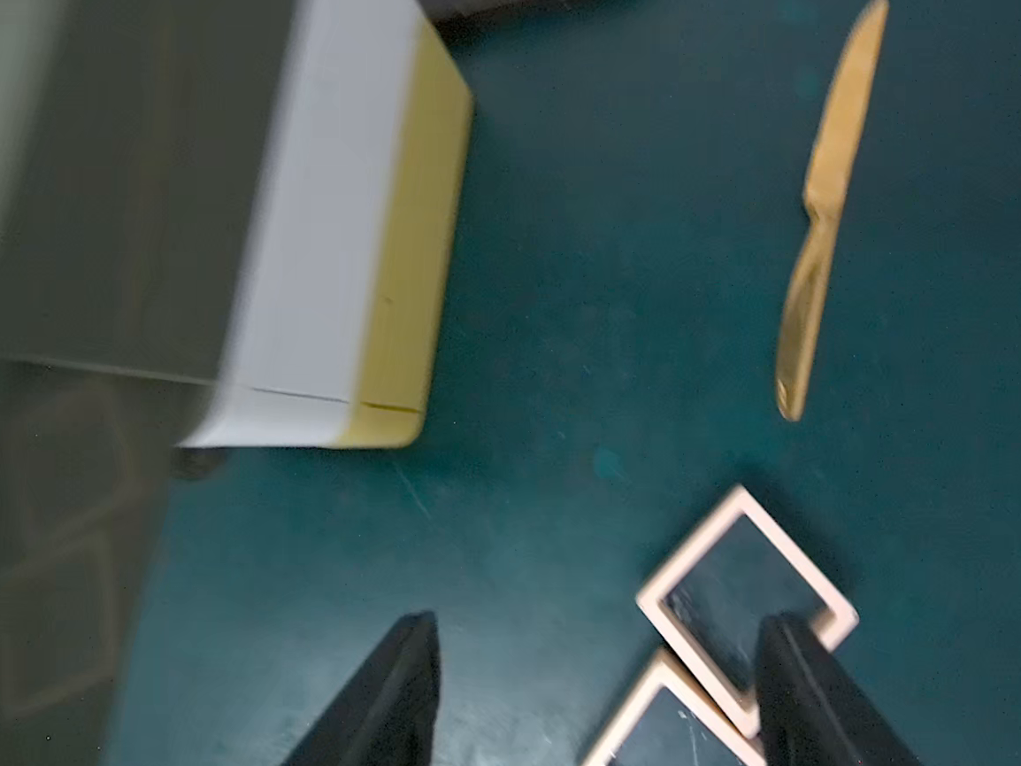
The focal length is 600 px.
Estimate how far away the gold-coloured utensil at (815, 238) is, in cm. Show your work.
Actual size ≈ 22.9 cm
Edges: (780, 409), (865, 6)
Apparent size = √((865 - 780)² + (409 - 6)²) = 412 px
Depth = focal length × actual size / apparent size = 600 × 22.9 / 412 = 33.3 cm
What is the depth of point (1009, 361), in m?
0.30
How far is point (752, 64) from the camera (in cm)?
35.5
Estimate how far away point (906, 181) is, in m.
0.33
